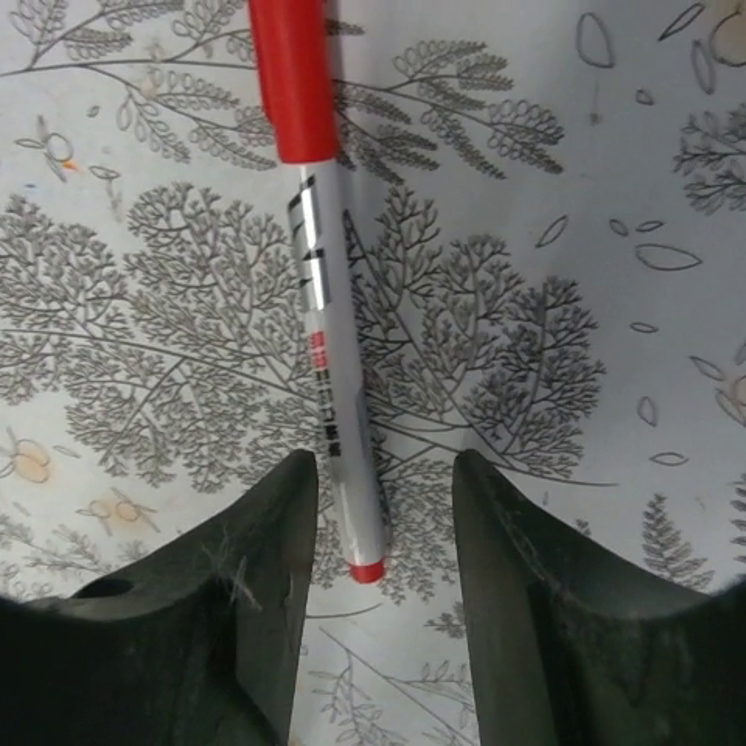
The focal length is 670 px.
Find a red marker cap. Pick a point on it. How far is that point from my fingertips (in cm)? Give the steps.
Where the fingertips would meet: at (383, 463), depth ≈ 14.9 cm
Red marker cap: at (296, 84), depth ≈ 11.2 cm
Ahead = object depth - fingertip depth = 11.2 - 14.9 = -3.7 cm
Right of the fingertips ≈ -1.5 cm
Down from the fingertips ≈ -6.8 cm
Total distance = √(ahead² + right² + down²) = √((-3.7)² + (-1.5)² + (-6.8)²) = 7.9 cm
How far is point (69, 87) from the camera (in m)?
0.13
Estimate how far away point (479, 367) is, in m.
0.14
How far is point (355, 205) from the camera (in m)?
0.13
